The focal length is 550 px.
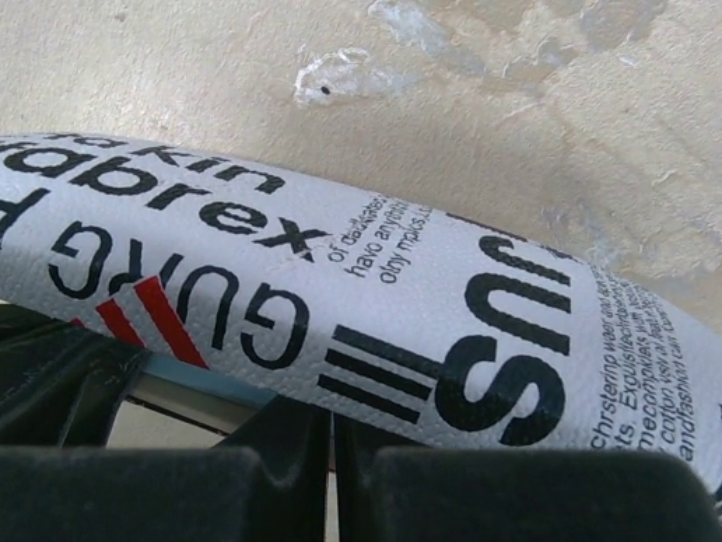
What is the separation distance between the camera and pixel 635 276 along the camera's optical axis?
0.487 ft

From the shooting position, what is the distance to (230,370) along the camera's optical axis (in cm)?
7.7

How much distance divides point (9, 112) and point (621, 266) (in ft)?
0.581

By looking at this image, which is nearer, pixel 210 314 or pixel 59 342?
pixel 210 314

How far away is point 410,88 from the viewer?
146 millimetres

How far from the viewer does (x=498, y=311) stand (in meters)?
0.084

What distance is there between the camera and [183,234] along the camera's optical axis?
81mm

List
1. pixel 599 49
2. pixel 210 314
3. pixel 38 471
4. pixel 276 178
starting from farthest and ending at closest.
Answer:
pixel 599 49
pixel 276 178
pixel 210 314
pixel 38 471

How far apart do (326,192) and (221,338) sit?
0.125 feet

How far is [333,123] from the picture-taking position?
0.149m

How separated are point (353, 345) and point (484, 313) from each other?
2.1cm

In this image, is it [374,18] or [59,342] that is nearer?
[59,342]

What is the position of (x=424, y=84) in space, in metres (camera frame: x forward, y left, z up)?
(0.145, -0.016, 0.048)

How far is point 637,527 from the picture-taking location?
0.103 feet

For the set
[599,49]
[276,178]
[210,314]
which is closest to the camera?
[210,314]

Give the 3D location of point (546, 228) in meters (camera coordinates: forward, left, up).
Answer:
(0.148, -0.049, 0.011)

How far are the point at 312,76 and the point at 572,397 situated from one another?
10.7 cm

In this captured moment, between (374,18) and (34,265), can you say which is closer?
(34,265)

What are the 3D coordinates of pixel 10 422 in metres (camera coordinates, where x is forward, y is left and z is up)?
(0.087, 0.058, -0.025)

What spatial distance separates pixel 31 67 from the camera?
0.501 feet

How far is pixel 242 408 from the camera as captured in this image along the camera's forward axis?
15.8 cm

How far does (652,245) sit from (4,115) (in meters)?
0.184

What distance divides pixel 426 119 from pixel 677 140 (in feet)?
0.208
